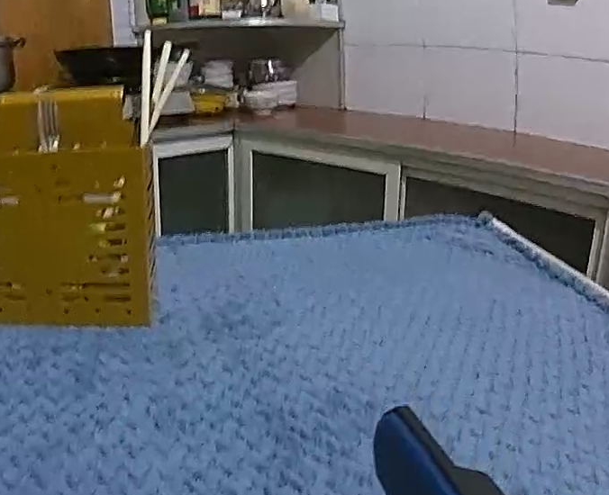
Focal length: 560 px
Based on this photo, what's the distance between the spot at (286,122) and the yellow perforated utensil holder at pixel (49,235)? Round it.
The actual distance between the spot at (286,122) and the yellow perforated utensil holder at pixel (49,235) is close to 120 centimeters.
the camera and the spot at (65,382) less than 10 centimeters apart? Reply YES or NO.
NO.
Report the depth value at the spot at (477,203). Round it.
The depth of the spot at (477,203) is 113 centimeters.
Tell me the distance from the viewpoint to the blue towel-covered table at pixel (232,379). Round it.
From the viewpoint of this photo, the blue towel-covered table at pixel (232,379) is 32 centimeters away.
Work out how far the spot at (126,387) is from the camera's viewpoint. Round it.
From where the picture was taken, the spot at (126,387) is about 30 centimeters away.
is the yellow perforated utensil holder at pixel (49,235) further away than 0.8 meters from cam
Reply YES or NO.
NO.
